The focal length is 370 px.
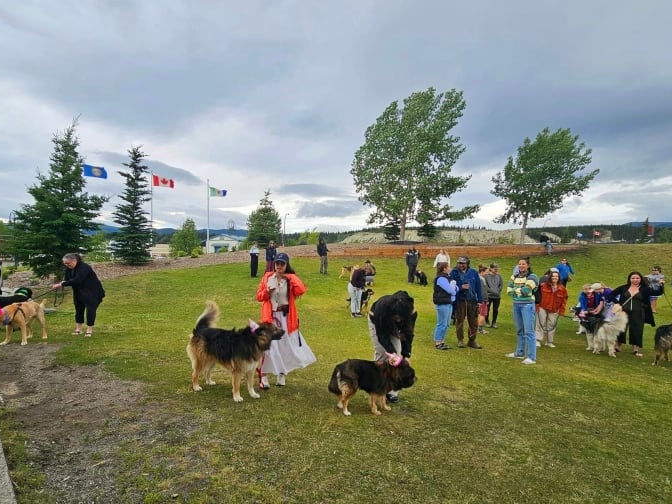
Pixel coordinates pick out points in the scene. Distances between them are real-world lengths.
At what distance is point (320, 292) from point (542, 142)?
29.5m

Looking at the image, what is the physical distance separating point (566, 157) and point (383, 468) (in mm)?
39230

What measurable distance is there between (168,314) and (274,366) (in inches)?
346

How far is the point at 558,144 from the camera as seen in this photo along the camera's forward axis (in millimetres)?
34276

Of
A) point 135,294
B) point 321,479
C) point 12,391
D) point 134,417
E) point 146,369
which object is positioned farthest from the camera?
point 135,294

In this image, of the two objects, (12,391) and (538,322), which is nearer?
(12,391)

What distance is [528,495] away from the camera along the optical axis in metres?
3.21

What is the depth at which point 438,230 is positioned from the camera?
45.4 meters

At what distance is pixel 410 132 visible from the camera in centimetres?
3450

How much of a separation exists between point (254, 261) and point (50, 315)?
32.6 ft

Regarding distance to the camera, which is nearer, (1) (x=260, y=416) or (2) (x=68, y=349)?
(1) (x=260, y=416)

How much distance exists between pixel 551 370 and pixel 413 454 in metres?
4.79

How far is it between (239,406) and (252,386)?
40 centimetres

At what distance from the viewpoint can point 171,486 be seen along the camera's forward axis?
320 centimetres

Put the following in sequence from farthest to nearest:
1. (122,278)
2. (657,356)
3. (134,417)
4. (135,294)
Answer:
(122,278)
(135,294)
(657,356)
(134,417)

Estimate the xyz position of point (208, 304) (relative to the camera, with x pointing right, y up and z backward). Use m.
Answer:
(-1.93, -0.80, -5.69)

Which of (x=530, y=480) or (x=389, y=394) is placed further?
(x=389, y=394)

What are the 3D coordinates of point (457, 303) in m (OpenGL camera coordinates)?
(3.04, -1.28, -9.07)

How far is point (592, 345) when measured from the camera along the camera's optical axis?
8855 mm

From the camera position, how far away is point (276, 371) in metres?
5.43

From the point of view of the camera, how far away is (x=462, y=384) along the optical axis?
618 centimetres

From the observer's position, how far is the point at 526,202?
35.7 metres

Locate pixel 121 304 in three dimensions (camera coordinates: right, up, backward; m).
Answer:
(-8.05, -1.98, -14.23)
